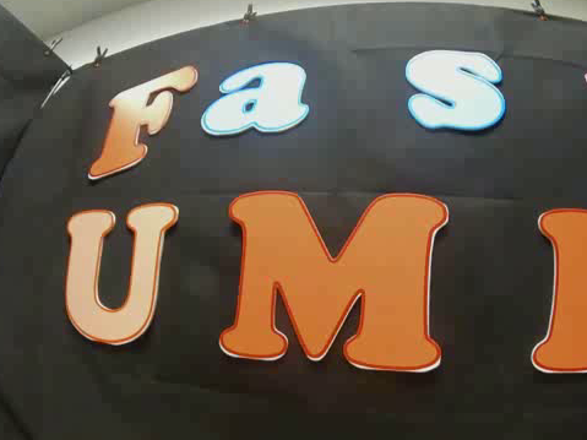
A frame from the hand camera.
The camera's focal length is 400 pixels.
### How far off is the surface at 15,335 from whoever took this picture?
That's 64.5 centimetres.

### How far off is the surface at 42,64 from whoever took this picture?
That's 102.6 centimetres.

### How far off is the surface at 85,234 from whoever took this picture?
That's 70.3 centimetres.

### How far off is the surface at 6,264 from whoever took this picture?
That's 72.6 centimetres.

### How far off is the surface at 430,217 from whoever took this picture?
That's 54.8 centimetres.

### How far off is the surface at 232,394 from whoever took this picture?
That's 52.8 centimetres.

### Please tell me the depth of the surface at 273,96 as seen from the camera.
About 75.4 centimetres.

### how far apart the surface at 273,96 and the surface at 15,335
Roughly 76.8 centimetres.

